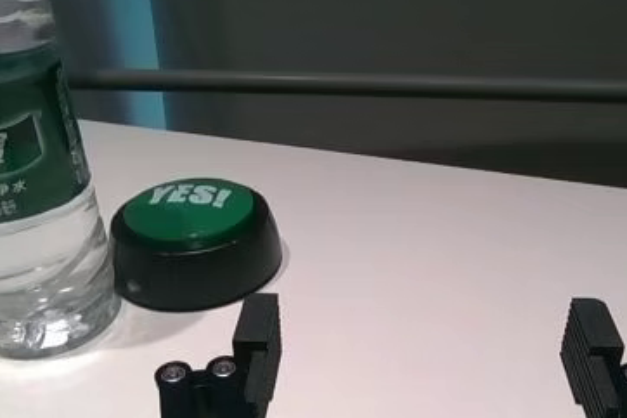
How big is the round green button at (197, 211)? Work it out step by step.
Actual span ≈ 6.1 cm
Opposite edges: (131, 199), (247, 221)
Span in pixels = sqrt((247 - 131)^2 + (221 - 199)^2) = 118 px
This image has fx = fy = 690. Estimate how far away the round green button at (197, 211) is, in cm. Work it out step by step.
Depth = focal length * actual span / span in pixels = 690 * 6.1 / 118 = 35.7 cm
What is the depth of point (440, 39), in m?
0.90
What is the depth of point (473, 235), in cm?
38.4
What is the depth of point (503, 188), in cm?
43.3
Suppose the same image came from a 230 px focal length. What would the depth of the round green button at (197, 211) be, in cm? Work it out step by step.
Depth = focal length * actual span / span in pixels = 230 * 6.1 / 118 = 11.9 cm
